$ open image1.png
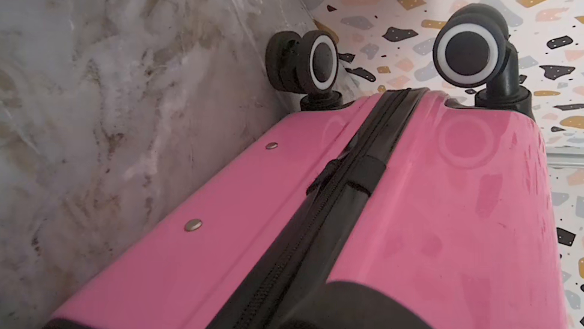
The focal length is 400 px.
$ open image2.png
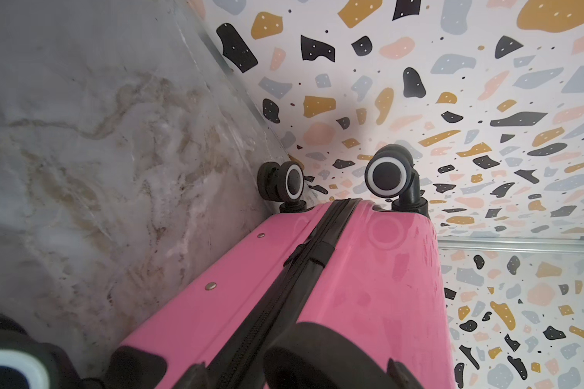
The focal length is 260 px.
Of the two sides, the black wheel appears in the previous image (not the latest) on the right.
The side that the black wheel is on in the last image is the right.
